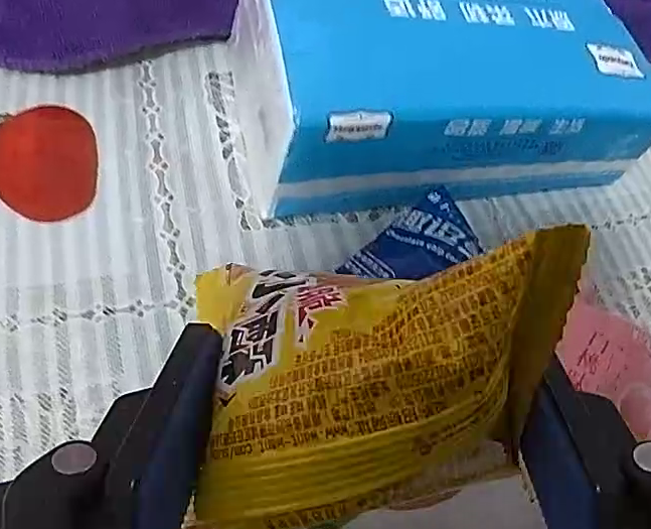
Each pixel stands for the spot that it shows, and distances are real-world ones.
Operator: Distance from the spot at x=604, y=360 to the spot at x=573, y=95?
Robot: 8.8 cm
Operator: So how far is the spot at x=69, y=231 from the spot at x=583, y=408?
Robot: 16.4 cm
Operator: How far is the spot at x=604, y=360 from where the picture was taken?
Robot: 16.9 cm
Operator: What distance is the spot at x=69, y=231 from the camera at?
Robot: 19.1 cm
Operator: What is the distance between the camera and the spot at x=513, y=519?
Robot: 16.8 cm
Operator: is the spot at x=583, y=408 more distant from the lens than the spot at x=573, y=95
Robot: no
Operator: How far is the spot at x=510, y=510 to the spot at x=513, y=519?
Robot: 0.3 cm
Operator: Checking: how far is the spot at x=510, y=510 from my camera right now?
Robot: 17.0 cm
